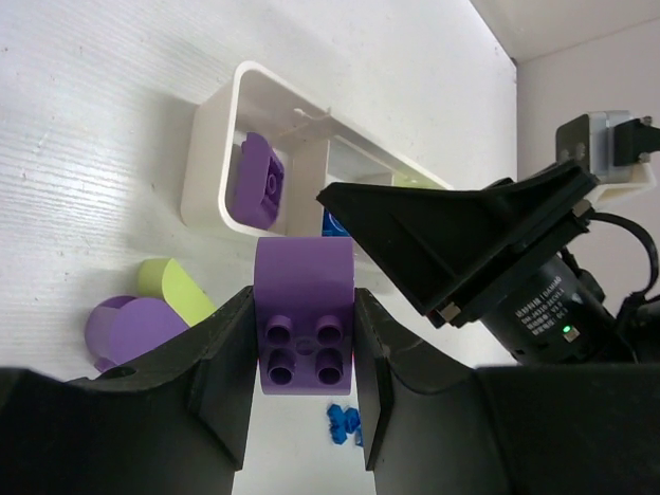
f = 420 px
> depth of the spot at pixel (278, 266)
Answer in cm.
13.3 cm
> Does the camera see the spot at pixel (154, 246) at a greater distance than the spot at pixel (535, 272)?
Yes
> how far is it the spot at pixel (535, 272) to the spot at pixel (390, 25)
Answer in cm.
36.3 cm
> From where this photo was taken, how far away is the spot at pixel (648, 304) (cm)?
19.8 cm
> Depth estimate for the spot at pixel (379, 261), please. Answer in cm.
20.7 cm
